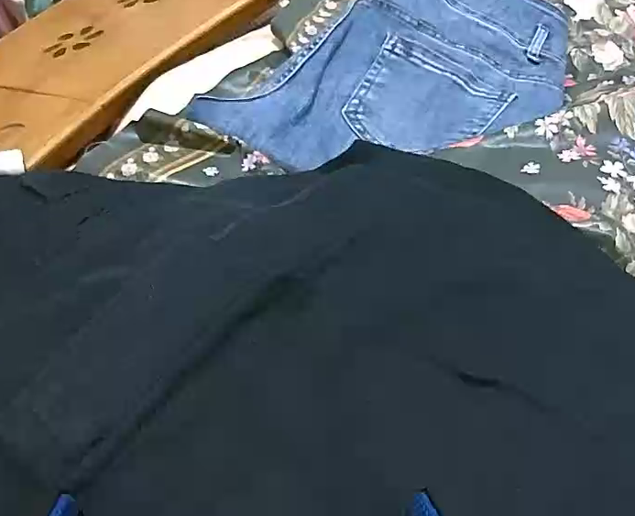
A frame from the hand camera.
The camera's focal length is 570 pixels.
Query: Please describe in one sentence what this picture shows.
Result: A large piece of black cloth lies in the foreground, with blue jeans and a light brown wooden item behind it on a dark flowered fabric.
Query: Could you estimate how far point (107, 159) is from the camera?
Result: That's 37.8 cm.
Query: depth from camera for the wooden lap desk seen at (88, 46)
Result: The camera is 61.3 cm from the wooden lap desk seen at (88, 46).
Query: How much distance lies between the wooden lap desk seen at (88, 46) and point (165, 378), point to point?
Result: Roughly 60.3 cm.
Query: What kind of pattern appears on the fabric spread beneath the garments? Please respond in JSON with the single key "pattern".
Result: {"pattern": "floral"}
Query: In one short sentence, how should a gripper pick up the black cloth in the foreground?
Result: Pinch a raised fold or edge of the cloth gently and lift it slowly.
